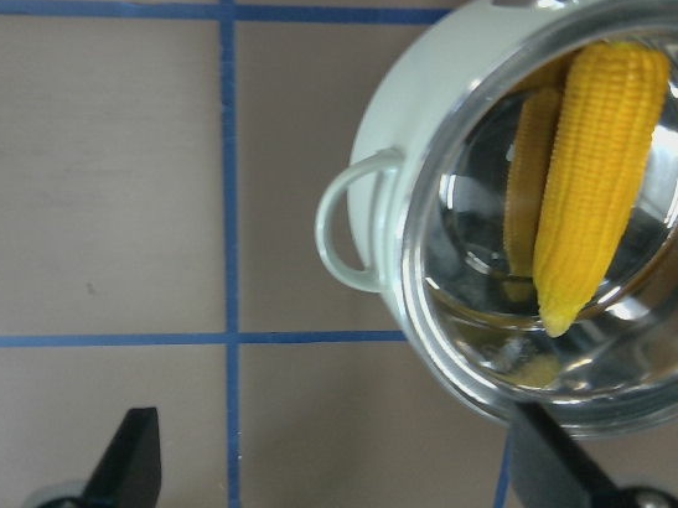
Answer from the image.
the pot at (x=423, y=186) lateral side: Right.
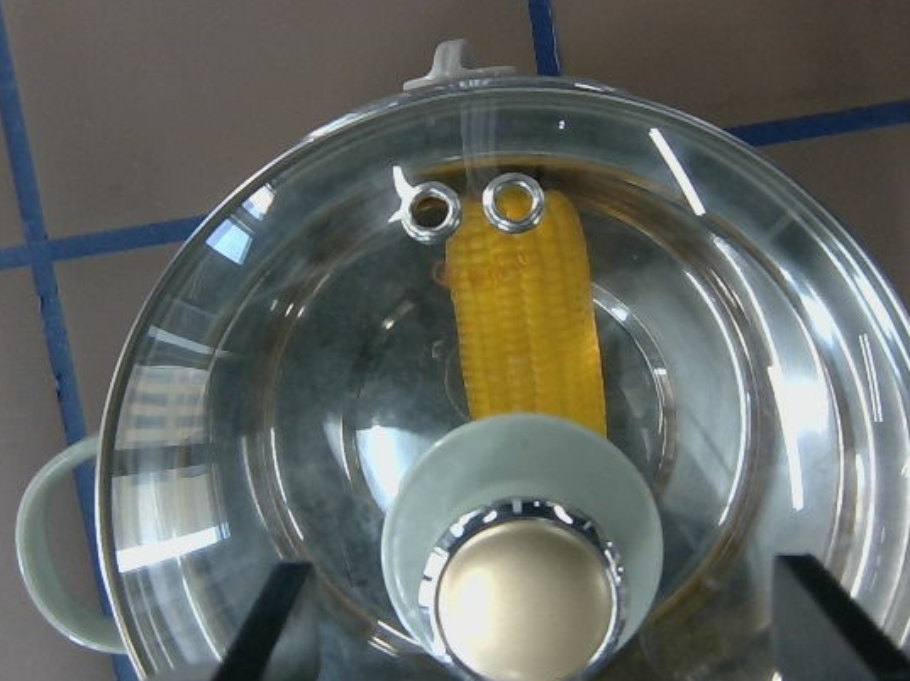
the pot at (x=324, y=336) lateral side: Left.
